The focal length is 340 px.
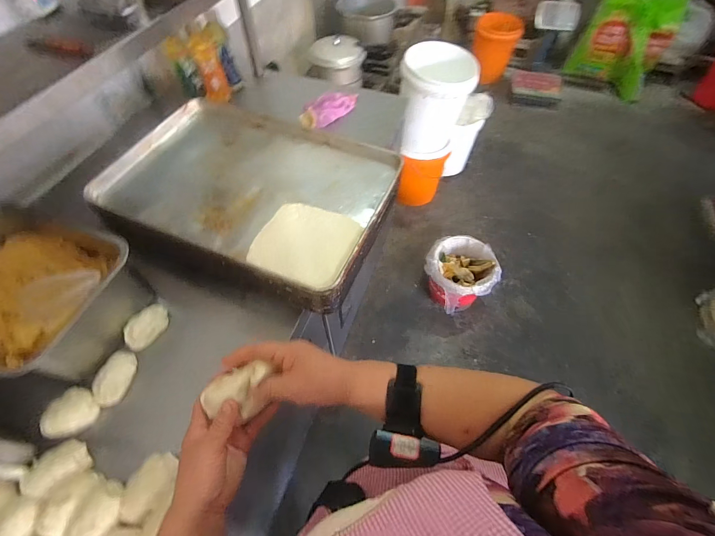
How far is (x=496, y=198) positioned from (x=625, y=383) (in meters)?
1.091

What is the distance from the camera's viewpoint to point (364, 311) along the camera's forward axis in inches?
62.70

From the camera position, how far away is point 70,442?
555 millimetres

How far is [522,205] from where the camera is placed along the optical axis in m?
1.878

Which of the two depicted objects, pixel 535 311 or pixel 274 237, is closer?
pixel 274 237

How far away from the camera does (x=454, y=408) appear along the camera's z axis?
1.112 feet

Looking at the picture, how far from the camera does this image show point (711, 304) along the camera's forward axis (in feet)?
5.068

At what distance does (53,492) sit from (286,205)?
23.64 inches

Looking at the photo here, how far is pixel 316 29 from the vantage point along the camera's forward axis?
206.0 cm

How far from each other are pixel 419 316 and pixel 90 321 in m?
1.227

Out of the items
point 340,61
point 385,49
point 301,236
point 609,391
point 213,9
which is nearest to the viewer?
point 301,236

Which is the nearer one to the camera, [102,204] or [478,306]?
[102,204]

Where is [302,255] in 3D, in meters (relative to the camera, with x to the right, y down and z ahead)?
(-0.105, -0.023, 0.644)

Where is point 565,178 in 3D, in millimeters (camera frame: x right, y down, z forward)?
(1206, -518, 1959)

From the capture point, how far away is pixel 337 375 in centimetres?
35.5

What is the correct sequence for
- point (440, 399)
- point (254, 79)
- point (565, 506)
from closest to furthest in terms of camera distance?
1. point (565, 506)
2. point (440, 399)
3. point (254, 79)

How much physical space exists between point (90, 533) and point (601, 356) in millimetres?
1873

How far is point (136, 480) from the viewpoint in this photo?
53.6cm

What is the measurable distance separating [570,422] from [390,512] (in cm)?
17.4

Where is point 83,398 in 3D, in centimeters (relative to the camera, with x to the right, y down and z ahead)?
(-47.8, 22.8, 59.2)

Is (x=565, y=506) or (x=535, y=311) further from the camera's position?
(x=535, y=311)

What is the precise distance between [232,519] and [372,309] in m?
0.958

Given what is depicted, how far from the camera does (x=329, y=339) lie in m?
1.045
